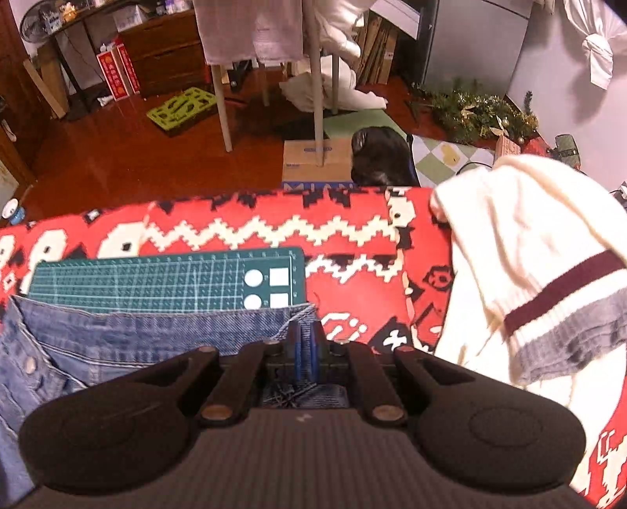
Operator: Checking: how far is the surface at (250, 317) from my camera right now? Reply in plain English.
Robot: Roughly 18.5 cm from the viewpoint.
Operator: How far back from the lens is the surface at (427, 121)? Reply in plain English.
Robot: The surface at (427, 121) sits about 108.2 cm away.
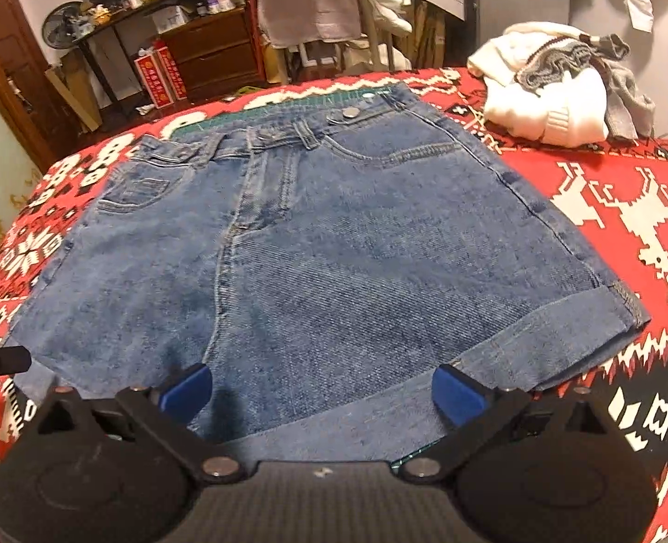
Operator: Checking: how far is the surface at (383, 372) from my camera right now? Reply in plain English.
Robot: Roughly 16.7 cm from the viewpoint.
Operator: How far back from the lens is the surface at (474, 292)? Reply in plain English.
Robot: The surface at (474, 292) sits about 18.3 cm away.
